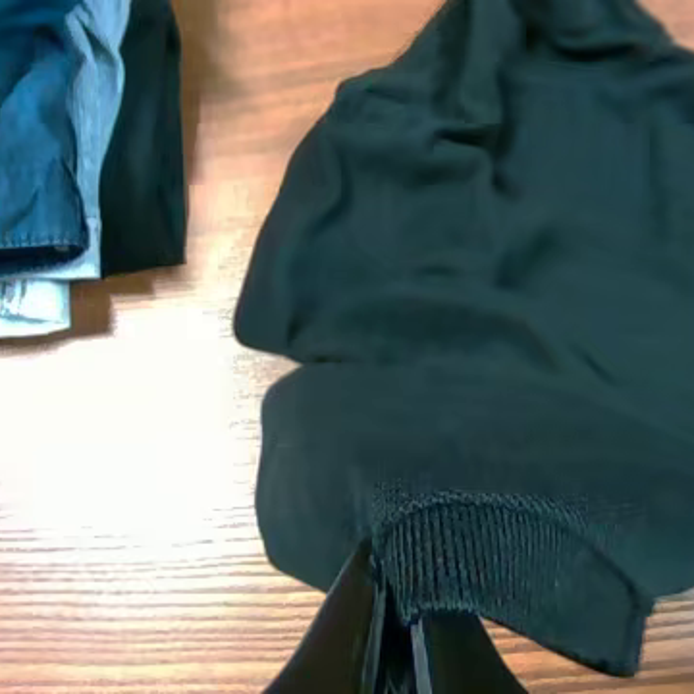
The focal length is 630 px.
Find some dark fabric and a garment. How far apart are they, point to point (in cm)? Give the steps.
Dark fabric: at (143, 189), depth ~ 37.2 cm
Garment: at (631, 288), depth ~ 37.9 cm
Offset across the image ~ 29.9 cm
Depth offset = 37.9 - 37.2 = 0.7 cm
Distance = sqrt(offset across the image**2 + depth offset**2) = sqrt(29.9**2 + 0.7**2) = 29.9 cm
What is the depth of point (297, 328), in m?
0.37
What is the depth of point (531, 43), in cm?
40.6
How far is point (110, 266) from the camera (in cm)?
37.9
